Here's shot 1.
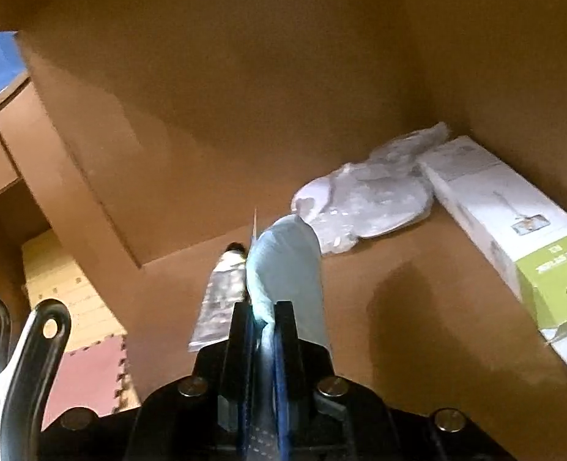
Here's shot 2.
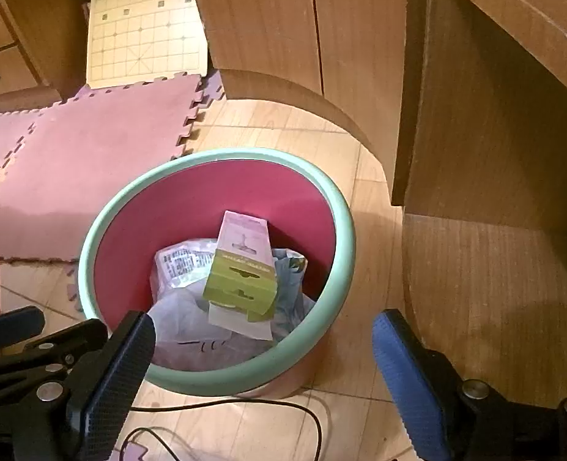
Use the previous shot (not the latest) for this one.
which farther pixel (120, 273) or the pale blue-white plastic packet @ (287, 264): pixel (120, 273)
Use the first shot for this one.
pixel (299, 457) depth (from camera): 7.2 centimeters
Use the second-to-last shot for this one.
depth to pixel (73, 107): 34.1 centimeters
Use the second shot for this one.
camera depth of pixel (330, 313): 27.2 centimeters
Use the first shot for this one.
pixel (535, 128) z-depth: 19.7 centimeters
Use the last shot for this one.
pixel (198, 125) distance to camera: 82.8 centimeters
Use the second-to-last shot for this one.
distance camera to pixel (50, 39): 30.1 centimeters
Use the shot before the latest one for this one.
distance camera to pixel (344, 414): 7.7 centimeters
